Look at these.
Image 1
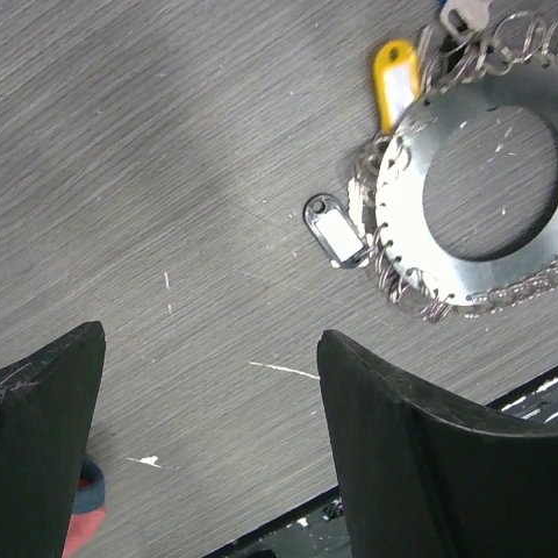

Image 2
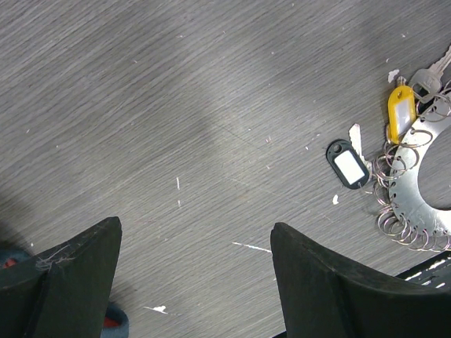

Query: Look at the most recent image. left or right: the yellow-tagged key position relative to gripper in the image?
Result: right
